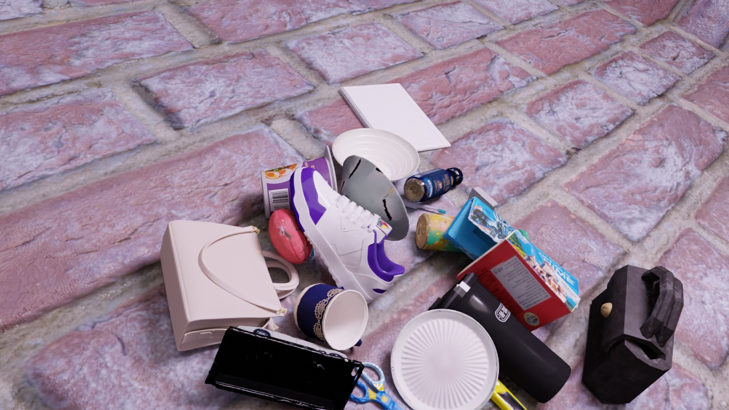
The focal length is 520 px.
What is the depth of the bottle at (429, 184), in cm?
105.3
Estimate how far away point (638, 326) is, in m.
0.79
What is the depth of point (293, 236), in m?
0.82
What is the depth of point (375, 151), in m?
1.02
